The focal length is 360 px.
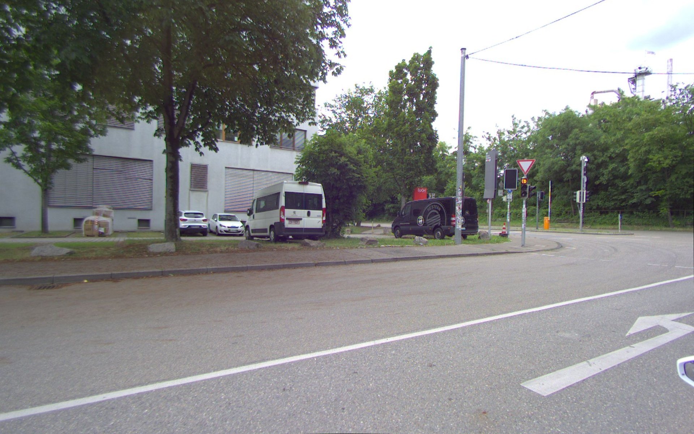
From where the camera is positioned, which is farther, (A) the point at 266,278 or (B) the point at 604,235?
(B) the point at 604,235

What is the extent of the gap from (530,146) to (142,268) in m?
49.8

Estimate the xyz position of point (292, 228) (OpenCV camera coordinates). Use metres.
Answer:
(-2.28, 0.34, 14.19)

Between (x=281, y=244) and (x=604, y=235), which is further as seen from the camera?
(x=604, y=235)

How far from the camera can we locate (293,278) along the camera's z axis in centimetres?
815

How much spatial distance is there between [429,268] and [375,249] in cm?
350

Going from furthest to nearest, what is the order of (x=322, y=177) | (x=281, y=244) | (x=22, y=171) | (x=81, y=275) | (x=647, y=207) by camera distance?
(x=647, y=207), (x=22, y=171), (x=322, y=177), (x=281, y=244), (x=81, y=275)

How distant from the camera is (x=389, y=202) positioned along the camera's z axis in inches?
2525

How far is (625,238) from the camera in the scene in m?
21.0

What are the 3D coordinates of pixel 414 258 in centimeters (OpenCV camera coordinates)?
(217, 125, 1187)

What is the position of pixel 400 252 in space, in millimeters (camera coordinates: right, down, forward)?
(1786, 1105, 12421)

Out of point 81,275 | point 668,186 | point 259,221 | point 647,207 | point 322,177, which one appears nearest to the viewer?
point 81,275

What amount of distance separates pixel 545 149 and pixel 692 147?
11.6 metres

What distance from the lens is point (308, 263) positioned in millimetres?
10229

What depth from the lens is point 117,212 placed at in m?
24.5

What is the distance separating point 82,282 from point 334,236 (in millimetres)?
11541

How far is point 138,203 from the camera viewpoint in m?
25.3

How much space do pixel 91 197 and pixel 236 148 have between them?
10318 mm

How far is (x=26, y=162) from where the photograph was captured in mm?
21983

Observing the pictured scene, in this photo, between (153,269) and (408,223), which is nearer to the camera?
(153,269)

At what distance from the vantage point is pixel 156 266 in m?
8.58

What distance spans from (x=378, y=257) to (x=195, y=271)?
5.62m

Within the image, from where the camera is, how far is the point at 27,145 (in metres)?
19.9
